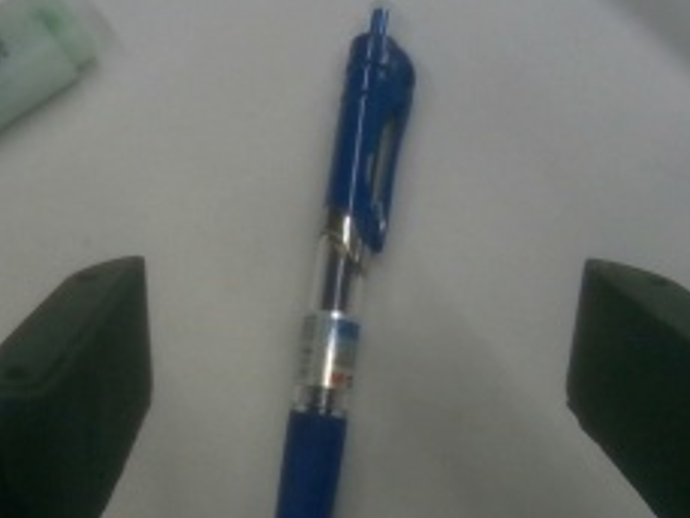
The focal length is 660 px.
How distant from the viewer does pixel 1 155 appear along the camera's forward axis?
157 millimetres

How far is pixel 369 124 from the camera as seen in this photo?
146mm

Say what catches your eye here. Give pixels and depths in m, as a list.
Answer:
- blue pen (335, 329): 0.134 m

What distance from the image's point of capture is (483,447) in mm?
135

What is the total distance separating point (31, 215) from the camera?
152 millimetres

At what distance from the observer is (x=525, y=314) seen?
14.2 cm

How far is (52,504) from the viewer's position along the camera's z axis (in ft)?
0.21

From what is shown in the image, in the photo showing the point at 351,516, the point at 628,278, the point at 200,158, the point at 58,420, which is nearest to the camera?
the point at 58,420

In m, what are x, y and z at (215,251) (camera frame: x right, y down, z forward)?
(-0.030, -0.002, 0.148)

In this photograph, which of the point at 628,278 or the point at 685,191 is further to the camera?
the point at 685,191

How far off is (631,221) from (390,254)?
5.3cm

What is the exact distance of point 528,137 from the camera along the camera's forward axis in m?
0.15

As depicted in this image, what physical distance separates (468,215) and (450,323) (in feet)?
0.08

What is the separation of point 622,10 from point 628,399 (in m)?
0.11

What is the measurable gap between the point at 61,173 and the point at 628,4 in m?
0.14

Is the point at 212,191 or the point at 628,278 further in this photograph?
the point at 212,191

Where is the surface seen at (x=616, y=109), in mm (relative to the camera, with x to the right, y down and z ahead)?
(62, -34, 154)

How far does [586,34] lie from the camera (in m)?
0.16
